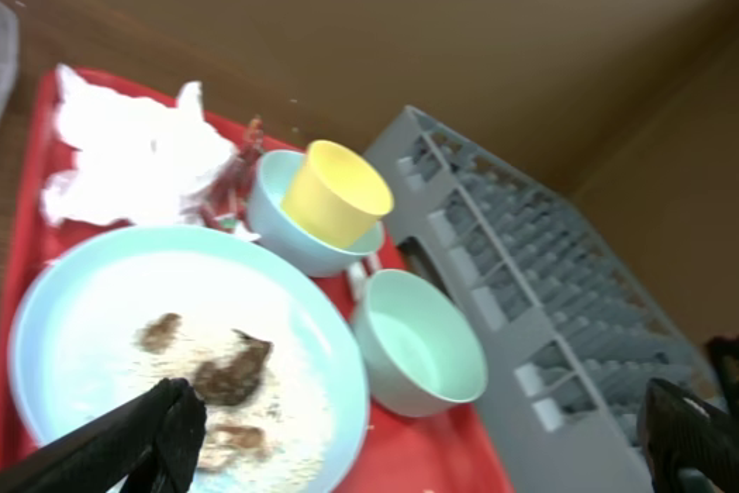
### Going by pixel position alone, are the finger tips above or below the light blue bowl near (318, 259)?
Below.

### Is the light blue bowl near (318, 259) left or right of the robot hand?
Left.

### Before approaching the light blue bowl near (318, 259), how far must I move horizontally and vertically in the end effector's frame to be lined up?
Left 78 mm, down 93 mm.

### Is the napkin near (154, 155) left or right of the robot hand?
Left.

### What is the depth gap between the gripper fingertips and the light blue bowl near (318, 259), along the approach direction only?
234 mm.

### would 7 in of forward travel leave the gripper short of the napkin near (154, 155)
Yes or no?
Yes.

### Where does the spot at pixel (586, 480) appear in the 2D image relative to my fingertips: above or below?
Below.

